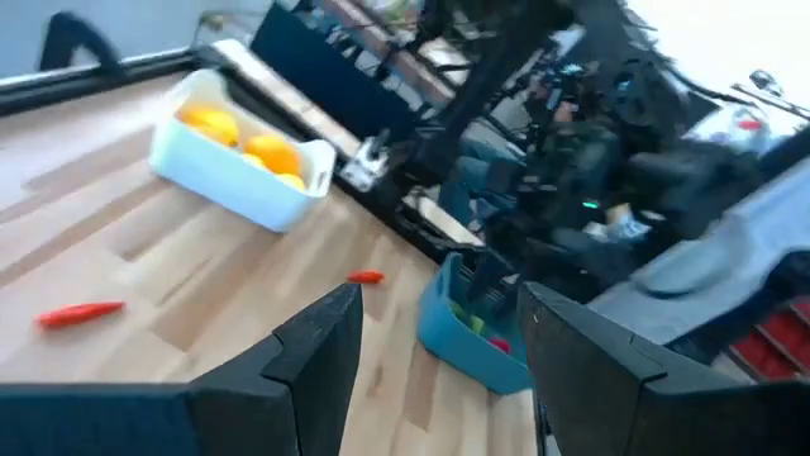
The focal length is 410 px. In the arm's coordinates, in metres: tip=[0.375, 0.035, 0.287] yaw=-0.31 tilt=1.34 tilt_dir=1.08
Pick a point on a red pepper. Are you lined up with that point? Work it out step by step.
Red pepper: at (74, 314)
Spot straight below the gripper: below the picture
Error right in the picture ~ -0.124 m
Error up in the picture ~ 0.138 m
Picture right, in the arm's axes = (cos(yaw), sin(yaw)) = (cos(-0.31), sin(-0.31)) = (0.952, -0.305)
Picture up, in the arm's axes = (-sin(yaw), cos(yaw)) = (0.305, 0.952)
Move = error right * picture right + error up * picture up = -0.124 * (0.952, -0.305) + 0.138 * (0.305, 0.952) = (-0.076, 0.169) m
Goal = tip + move = (0.375, 0.035) + (-0.076, 0.169) = (0.299, 0.204) m
Length of the move = sqrt((-0.076)**2 + 0.169**2) = 0.185 m
Lined up (within 0.02 m)? 0.185 >= 0.02, so no
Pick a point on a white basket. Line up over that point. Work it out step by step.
White basket: at (193, 160)
Spot straight below the gripper: below the picture
Error right in the picture ~ -0.125 m
Error up in the picture ~ 0.328 m
Picture right, in the arm's axes = (cos(yaw), sin(yaw)) = (cos(-0.31), sin(-0.31)) = (0.952, -0.305)
Picture up, in the arm's axes = (-sin(yaw), cos(yaw)) = (0.305, 0.952)
Move = error right * picture right + error up * picture up = -0.125 * (0.952, -0.305) + 0.328 * (0.305, 0.952) = (-0.019, 0.350) m
Goal = tip + move = (0.375, 0.035) + (-0.019, 0.350) = (0.356, 0.385) m
Length of the move = sqrt((-0.019)**2 + 0.350**2) = 0.351 m
Lined up to begin with (within 0.02 m)? 0.351 >= 0.02, so no
